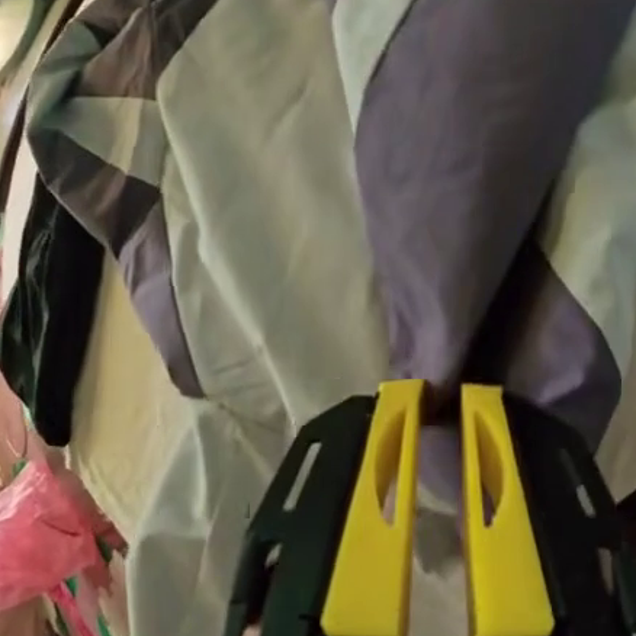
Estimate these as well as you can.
Prompt: What is the distance between the camera and the point at (234, 427) (centimetres)? Roughly is fine.
Response: 24

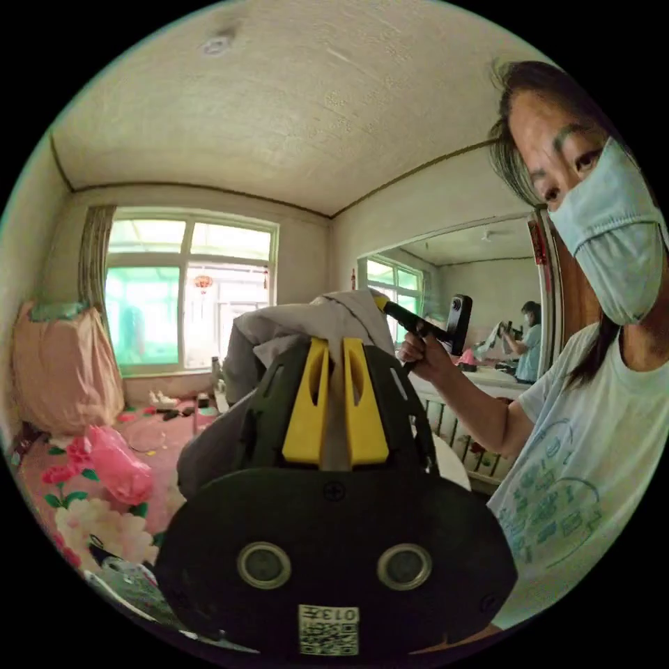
Prompt: What is the distance between the camera and the point at (286, 510) (centimetres)? Roughly is fine.
Response: 4

